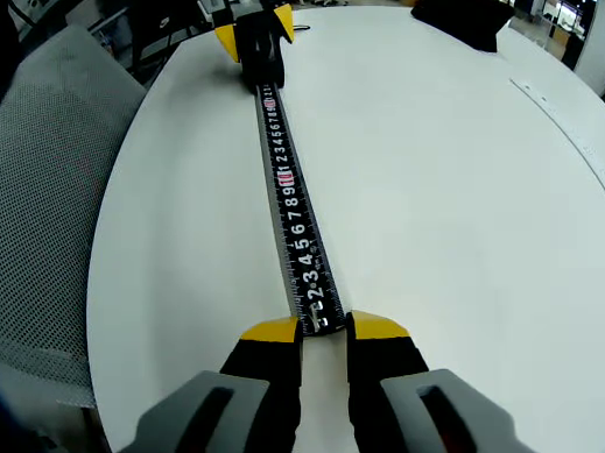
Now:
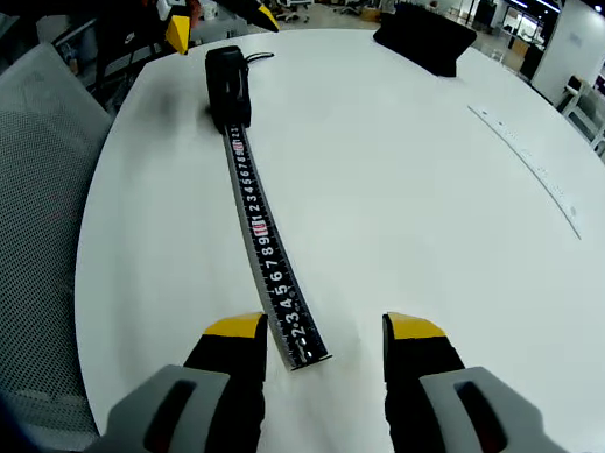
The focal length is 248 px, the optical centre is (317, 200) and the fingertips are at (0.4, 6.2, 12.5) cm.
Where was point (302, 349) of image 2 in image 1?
[317, 313]
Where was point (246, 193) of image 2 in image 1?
[276, 154]
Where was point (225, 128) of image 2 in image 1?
[257, 89]
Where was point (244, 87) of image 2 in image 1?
[275, 47]
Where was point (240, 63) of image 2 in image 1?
[271, 26]
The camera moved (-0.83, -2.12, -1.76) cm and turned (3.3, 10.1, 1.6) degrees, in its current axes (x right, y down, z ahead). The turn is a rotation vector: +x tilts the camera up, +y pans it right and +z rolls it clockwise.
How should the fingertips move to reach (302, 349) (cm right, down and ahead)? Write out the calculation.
In image 1: (317, 313)
Lens distortion: too large to triangulate
Depth by eye: about 12.5 cm
Right of the camera: about -0.9 cm
Down from the camera: about 8.7 cm
Offset = (right, down, depth) - fingertips = (-0.9, 8.7, 12.5) - (0.4, 6.2, 12.5) = (-1.3, 2.5, 0.0) cm
Between the fingers? no
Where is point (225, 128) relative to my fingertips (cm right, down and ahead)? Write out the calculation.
In image 1: (257, 89)
Lens distortion: too large to triangulate
Depth by eye: about 24.9 cm
Right of the camera: about -10.0 cm
Down from the camera: about -7.8 cm
Offset = (right, down, depth) - fingertips = (-10.0, -7.8, 24.9) - (0.4, 6.2, 12.5) = (-10.4, -14.0, 12.4) cm
Between the fingers? no
